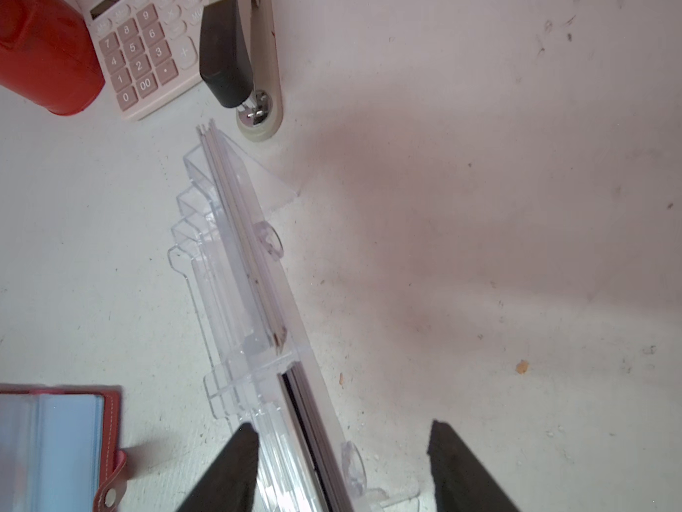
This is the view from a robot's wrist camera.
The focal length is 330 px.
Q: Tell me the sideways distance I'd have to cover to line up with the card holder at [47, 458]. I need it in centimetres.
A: From here, 23.3 centimetres left.
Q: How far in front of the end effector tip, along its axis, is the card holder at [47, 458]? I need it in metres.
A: 0.110 metres along the approach axis.
